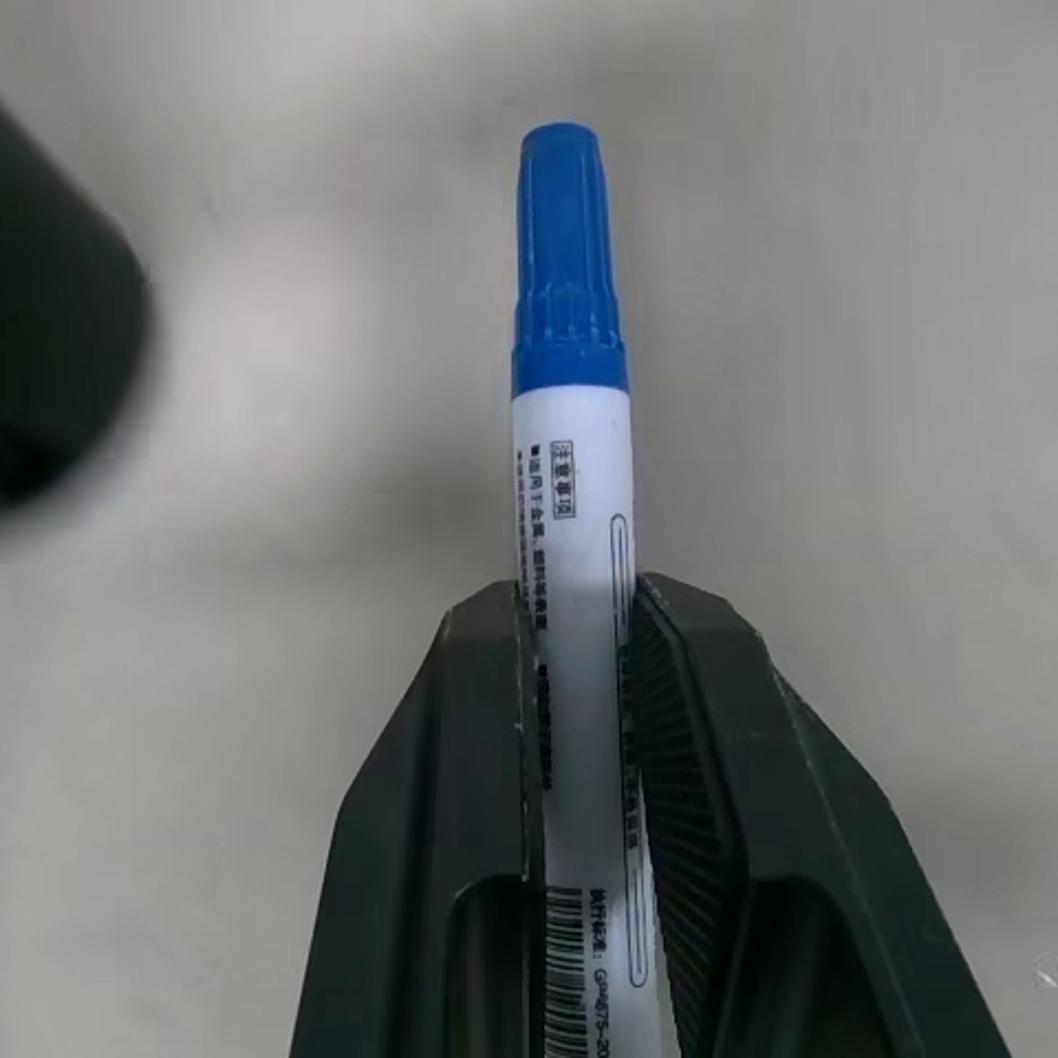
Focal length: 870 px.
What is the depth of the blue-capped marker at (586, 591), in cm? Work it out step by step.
True size: about 1.2 cm
Endpoints: (524, 594), (634, 589)
Size in the image = sqrt((634 - 524)^2 + (594 - 589)^2) = 110 px
Depth = focal length * true size / size in the image = 870 * 1.2 / 110 = 9.5 cm
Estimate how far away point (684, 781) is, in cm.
6.9
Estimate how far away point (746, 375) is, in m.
0.12
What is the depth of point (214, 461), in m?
0.13
